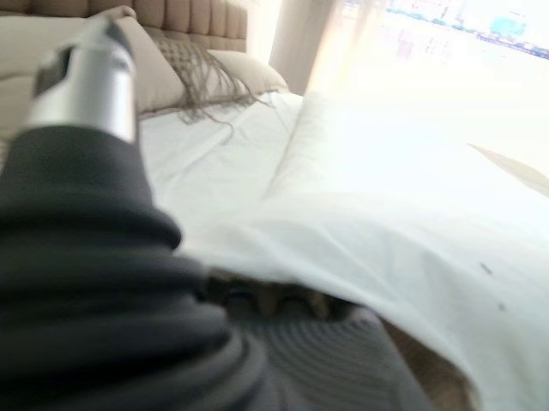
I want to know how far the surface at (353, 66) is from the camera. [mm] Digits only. 2558
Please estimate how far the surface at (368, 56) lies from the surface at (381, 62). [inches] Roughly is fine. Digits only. 6
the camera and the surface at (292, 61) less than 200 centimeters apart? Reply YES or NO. NO
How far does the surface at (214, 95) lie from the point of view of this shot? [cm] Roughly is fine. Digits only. 98
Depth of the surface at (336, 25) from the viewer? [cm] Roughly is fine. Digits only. 236
